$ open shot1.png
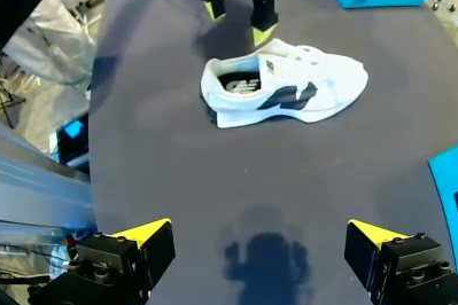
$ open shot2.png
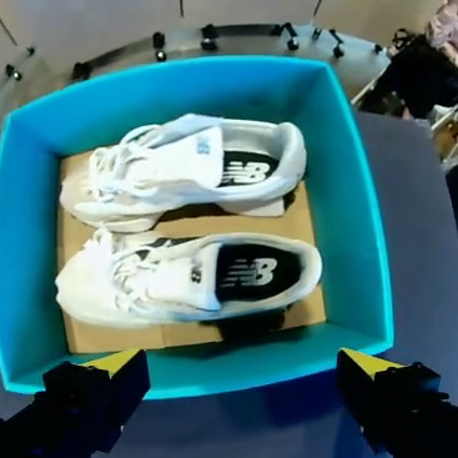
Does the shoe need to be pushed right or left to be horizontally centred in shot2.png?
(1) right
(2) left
(1)

